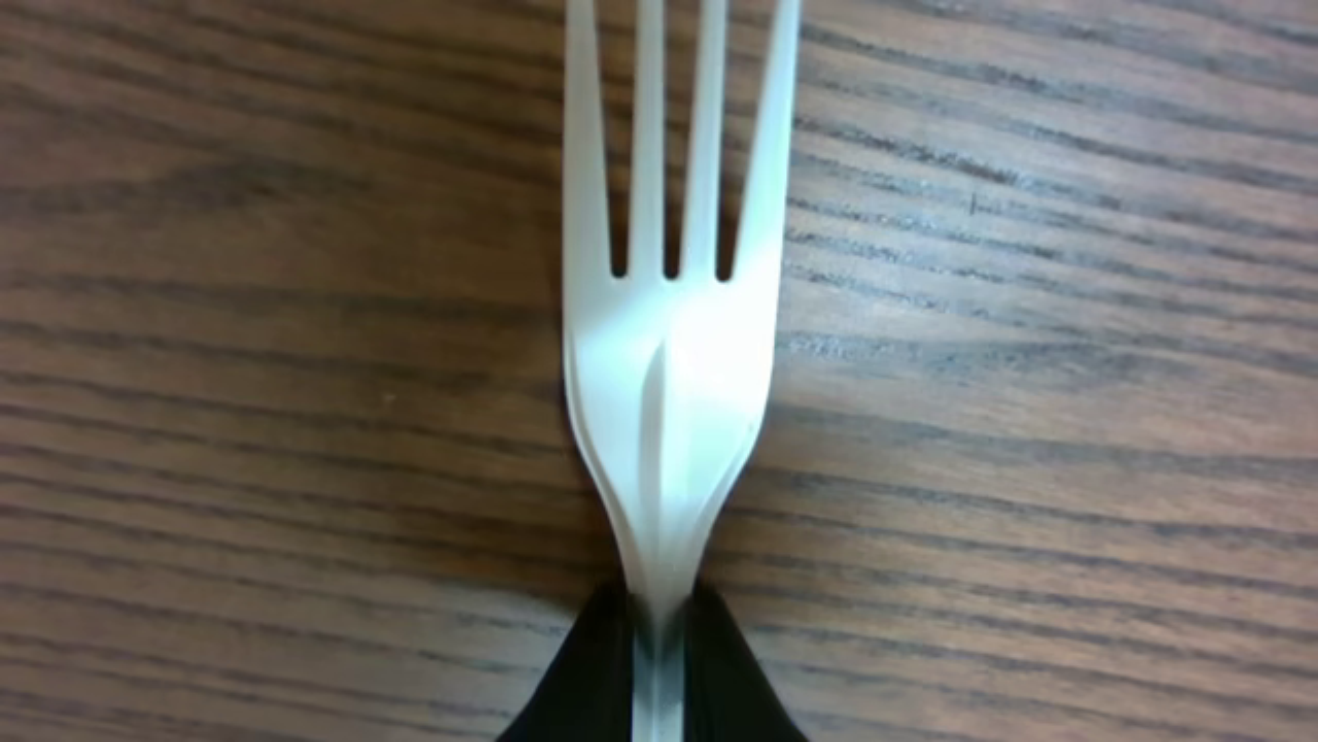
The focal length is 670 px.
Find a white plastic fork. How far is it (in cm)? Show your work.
Position in the image: (666, 336)
Endpoints: (564, 366), (768, 372)
Size in the image = sqrt((768 - 564)^2 + (372 - 366)^2) = 204 px
Real size ≈ 2.7 cm
Depth = focal length * real size / size in the image = 670 * 2.7 / 204 = 8.9 cm
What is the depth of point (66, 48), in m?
0.080
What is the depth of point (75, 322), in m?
0.088
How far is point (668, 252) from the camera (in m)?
0.085
